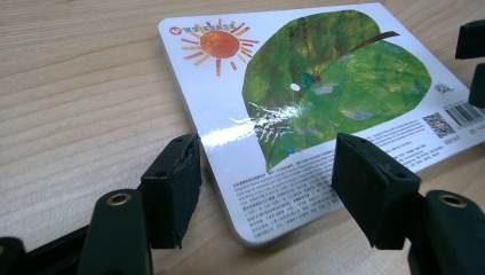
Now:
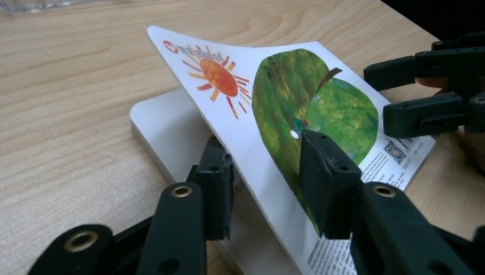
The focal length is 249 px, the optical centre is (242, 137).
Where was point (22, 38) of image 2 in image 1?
[77, 21]
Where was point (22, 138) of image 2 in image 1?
[62, 134]
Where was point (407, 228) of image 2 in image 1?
on the gripper
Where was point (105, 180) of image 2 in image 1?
hidden
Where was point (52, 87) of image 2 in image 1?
[98, 77]
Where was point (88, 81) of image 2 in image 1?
[135, 73]
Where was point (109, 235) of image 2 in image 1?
on the gripper
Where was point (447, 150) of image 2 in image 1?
out of view
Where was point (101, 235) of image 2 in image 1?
on the gripper
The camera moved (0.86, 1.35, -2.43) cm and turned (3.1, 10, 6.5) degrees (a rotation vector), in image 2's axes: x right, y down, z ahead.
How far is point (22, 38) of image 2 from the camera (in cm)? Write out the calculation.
Same point in image 1: (77, 21)
Lens distortion: small
Corrected for the turn = (77, 21) rotated by (-3.1, -10, -6.5) degrees = (-3, 45)
Disparity in x = -3 - 22 = -25 px
Pixels from centre = -3 - 242 = -245 px
Depth = (focal length * move right - pixels from centre * move ahead) / disparity = (249 * 0.86 - (-245) * (-2.43)) / (-25) = (214.14 - 595.35) / (-25) = -381.21 / (-25) = 15.2 cm
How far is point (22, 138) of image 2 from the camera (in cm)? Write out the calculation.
Same point in image 1: (62, 134)
Lens distortion: small
Corrected for the turn = (62, 134) rotated by (-3.1, -10, -6.5) degrees = (-13, 175)
Disparity in y = 175 - 138 = 37 px
Pixels from centre = 175 - 137 = 38 px
Depth = (focal length * move down - pixels from centre * move ahead) / disparity = (249 * 1.35 - 38 * (-2.43)) / 37 = (336.15 - (-92.34)) / 37 = 428.49 / 37 = 11.6 cm
